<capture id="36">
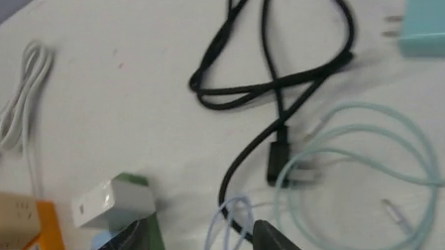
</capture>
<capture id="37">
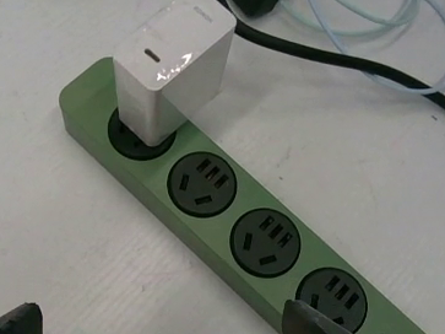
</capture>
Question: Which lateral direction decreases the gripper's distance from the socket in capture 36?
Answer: left

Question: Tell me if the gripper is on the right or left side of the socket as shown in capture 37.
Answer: right

